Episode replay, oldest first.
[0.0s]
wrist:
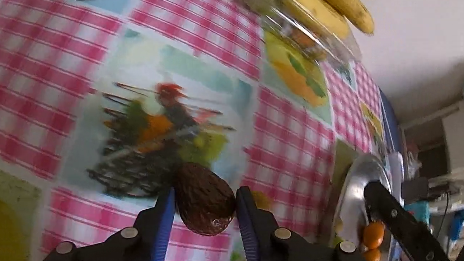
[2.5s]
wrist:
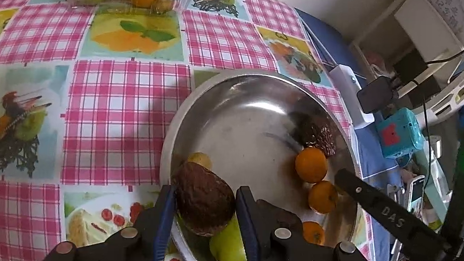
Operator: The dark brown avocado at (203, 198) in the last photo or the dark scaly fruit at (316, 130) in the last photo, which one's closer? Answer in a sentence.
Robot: Comparing the dark scaly fruit at (316, 130) in the last photo with the dark brown avocado at (203, 198) in the last photo, the nearer to the camera is the dark brown avocado.
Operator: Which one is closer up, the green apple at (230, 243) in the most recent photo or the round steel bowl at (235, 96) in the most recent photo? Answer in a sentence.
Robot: Out of the green apple at (230, 243) in the most recent photo and the round steel bowl at (235, 96) in the most recent photo, closest to the camera is the green apple.
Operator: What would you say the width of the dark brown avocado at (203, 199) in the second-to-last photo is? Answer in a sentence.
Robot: Edge to edge, the dark brown avocado at (203, 199) in the second-to-last photo spans 4.3 cm.
